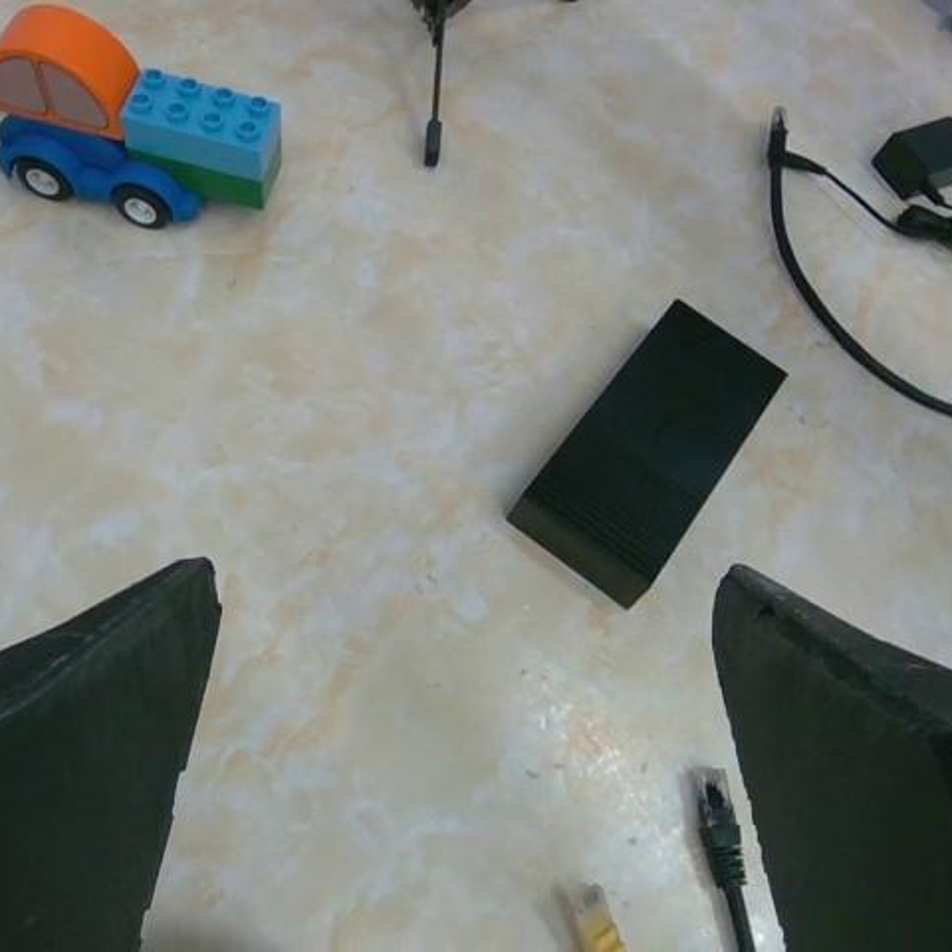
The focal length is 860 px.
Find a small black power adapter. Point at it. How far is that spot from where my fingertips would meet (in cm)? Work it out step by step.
Where the fingertips would meet: at (456, 587), depth ≈ 14.9 cm
Small black power adapter: at (929, 153), depth ≈ 50.4 cm
Ahead = object depth - fingertip depth = 50.4 - 14.9 = 35.5 cm
Right of the fingertips ≈ 28.1 cm
Down from the fingertips ≈ -21.1 cm
Total distance = √(ahead² + right² + down²) = √(35.5² + 28.1² + (-21.1)²) = 50.0 cm
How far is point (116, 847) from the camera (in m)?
0.11
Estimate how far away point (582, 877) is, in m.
0.32
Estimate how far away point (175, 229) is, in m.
0.42
